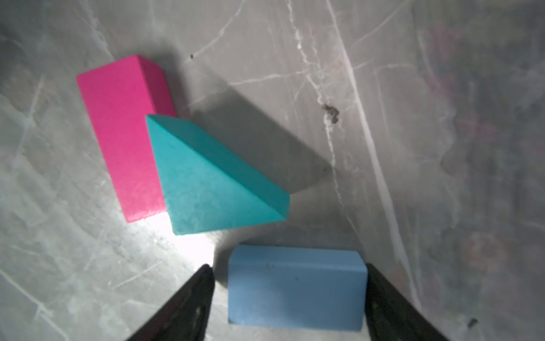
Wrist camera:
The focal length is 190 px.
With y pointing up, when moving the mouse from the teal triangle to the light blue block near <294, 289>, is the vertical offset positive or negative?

negative

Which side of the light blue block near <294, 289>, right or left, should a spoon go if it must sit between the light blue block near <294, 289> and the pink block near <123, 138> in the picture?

left

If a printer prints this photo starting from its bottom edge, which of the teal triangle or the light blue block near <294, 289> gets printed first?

the light blue block

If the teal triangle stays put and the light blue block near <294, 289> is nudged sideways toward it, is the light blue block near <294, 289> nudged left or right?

left

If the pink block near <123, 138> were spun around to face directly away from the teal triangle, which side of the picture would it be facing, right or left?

left

